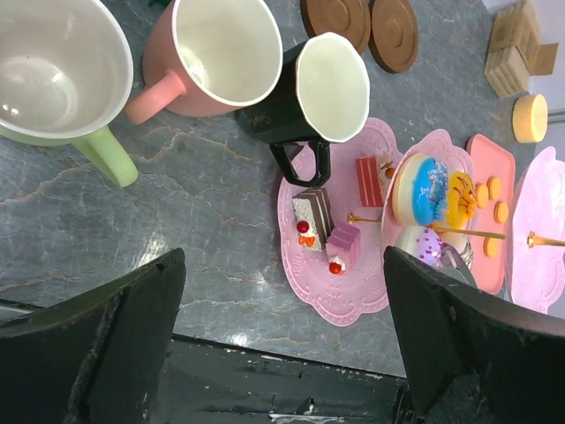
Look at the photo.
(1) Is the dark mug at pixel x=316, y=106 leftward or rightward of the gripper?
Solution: Right.
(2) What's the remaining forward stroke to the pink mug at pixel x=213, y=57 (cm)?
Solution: 22 cm.
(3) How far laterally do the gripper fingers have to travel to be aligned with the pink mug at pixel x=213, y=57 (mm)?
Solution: Left 62 mm.
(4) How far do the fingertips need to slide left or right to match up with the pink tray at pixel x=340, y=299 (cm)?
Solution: Right 7 cm.
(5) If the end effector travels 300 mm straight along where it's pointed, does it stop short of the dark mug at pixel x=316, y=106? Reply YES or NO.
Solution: NO.
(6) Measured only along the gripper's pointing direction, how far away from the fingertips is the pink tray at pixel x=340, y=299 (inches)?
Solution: 5 in.
